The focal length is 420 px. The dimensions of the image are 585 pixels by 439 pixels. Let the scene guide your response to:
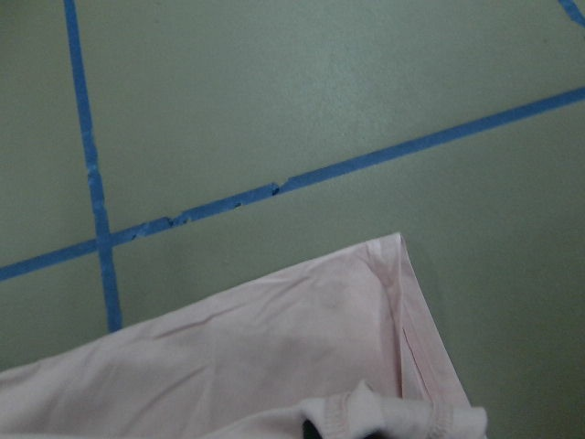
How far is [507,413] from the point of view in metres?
0.24

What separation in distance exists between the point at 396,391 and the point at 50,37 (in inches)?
15.67

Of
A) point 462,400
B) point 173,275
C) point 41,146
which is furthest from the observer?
point 41,146

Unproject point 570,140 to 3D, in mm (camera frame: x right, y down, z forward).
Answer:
(197, -55, 299)

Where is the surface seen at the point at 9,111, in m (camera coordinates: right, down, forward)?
(-0.233, -0.088, 0.345)

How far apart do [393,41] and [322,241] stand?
0.18 m

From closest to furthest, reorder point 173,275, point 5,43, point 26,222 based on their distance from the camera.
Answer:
point 173,275, point 26,222, point 5,43

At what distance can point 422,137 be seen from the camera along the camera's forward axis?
30.9 centimetres

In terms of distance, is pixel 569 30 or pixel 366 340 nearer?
pixel 366 340

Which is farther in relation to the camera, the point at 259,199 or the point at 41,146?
the point at 41,146

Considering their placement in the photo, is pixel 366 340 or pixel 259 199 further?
pixel 259 199

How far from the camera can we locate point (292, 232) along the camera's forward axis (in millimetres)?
291

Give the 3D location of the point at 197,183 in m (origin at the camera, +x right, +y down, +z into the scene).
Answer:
(-0.070, -0.025, 0.309)

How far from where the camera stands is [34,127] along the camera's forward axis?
1.106ft

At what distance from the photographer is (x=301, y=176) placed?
0.30 metres

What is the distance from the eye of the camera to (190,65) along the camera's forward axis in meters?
0.35

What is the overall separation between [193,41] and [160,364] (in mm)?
258

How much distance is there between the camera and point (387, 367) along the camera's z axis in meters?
0.26

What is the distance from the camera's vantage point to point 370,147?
30.9 centimetres

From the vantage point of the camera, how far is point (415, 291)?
27.0cm

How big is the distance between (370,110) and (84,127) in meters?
0.22

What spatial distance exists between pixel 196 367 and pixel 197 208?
10.7 centimetres

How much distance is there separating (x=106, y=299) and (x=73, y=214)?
2.79 inches
